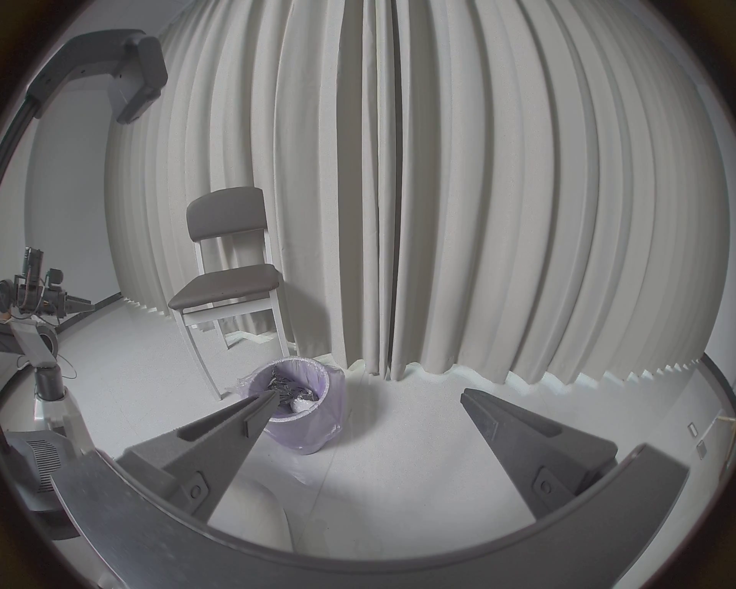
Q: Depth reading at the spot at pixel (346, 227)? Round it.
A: 62 cm.
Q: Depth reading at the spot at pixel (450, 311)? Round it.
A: 66 cm.
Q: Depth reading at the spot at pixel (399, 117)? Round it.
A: 44 cm.
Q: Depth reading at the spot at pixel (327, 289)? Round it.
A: 77 cm.
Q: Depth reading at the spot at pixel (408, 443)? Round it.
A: 52 cm.
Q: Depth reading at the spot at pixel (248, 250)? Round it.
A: 88 cm.
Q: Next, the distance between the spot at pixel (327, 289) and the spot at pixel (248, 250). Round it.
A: 49 cm.
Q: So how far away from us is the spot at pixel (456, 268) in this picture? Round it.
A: 60 cm.
